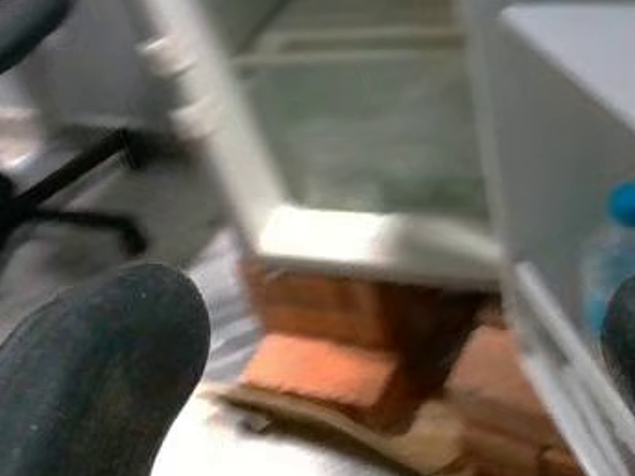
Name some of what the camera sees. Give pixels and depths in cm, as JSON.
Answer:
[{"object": "bottle", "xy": [624, 259], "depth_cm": 52.3}]

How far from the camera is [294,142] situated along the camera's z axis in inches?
36.52

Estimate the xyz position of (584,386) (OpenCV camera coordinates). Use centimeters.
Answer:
(23.0, 12.9, 63.3)

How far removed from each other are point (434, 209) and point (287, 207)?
0.657ft

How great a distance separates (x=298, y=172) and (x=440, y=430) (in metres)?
0.385

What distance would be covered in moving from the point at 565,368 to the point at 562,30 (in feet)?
1.076

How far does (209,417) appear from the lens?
1111mm

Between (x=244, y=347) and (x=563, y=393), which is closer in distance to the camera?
(x=563, y=393)

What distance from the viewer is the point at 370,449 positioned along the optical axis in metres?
0.991

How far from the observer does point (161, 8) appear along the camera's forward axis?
0.770 metres

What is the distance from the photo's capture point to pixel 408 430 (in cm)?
98.9

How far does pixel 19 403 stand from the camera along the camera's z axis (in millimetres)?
66

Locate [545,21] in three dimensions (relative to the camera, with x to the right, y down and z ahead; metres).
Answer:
(0.156, -0.148, 0.507)

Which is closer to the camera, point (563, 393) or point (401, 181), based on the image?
point (563, 393)

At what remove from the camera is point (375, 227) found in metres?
0.934

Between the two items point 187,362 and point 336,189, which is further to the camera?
point 336,189

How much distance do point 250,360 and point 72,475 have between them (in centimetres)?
112.1

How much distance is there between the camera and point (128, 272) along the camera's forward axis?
0.095 m
